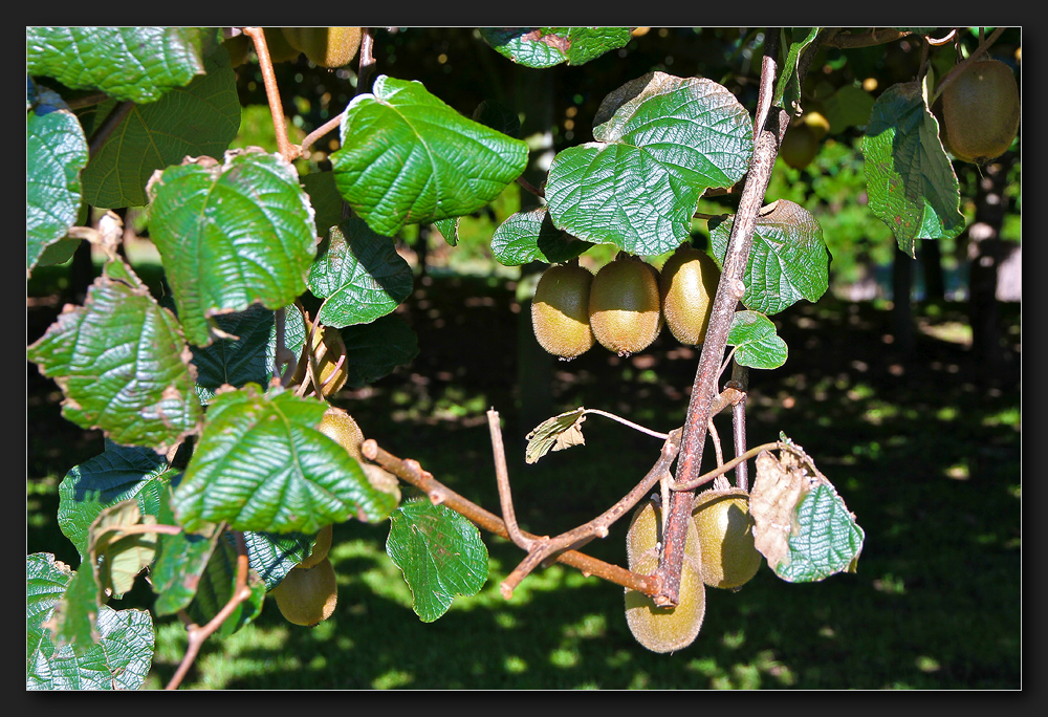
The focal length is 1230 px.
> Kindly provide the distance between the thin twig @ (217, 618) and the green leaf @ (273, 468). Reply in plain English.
Estimated: 103 millimetres.
